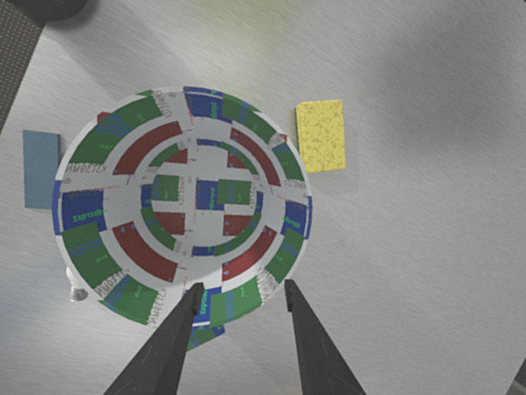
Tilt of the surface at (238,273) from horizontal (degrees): 77
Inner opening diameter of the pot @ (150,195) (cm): 18
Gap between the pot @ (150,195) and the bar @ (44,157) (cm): 9
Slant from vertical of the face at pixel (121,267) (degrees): 12
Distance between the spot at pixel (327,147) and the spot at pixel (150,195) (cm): 23
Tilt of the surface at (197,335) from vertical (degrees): 90
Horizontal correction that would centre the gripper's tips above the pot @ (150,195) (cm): 4
